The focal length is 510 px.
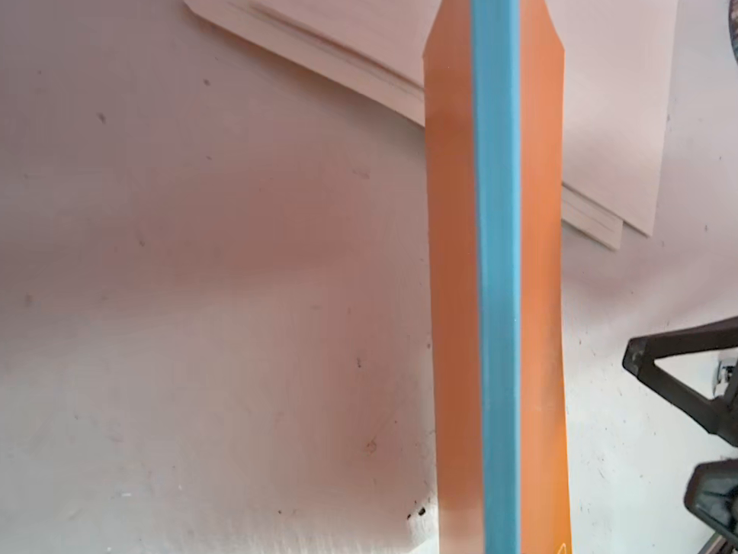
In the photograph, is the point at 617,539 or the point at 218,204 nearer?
the point at 218,204

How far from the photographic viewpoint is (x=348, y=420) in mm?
229

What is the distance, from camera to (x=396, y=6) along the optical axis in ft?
0.812

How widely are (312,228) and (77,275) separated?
0.078 metres

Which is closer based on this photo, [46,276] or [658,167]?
[46,276]

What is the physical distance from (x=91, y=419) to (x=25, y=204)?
64 mm

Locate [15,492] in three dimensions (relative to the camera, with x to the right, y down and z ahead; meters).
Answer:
(-0.100, 0.060, 0.179)

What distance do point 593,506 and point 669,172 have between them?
0.812ft

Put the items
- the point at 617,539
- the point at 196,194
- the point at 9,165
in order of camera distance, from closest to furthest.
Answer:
the point at 9,165 < the point at 196,194 < the point at 617,539

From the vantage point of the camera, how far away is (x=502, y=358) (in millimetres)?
67

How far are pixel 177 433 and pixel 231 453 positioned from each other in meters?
0.020

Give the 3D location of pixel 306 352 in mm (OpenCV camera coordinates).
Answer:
(-23, 30, 221)

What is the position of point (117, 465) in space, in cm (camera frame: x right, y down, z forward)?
(-7.8, 5.8, 19.0)

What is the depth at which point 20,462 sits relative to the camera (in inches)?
7.07

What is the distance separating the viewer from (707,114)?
0.406 meters

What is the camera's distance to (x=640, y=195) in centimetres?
33.9

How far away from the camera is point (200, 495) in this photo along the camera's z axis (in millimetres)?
201

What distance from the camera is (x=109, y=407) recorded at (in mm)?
190

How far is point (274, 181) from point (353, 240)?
1.52 inches

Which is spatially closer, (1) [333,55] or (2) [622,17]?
(1) [333,55]

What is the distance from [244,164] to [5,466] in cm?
11.4

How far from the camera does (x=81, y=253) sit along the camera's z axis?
7.47 inches

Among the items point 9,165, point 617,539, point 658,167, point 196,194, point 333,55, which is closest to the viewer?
point 9,165
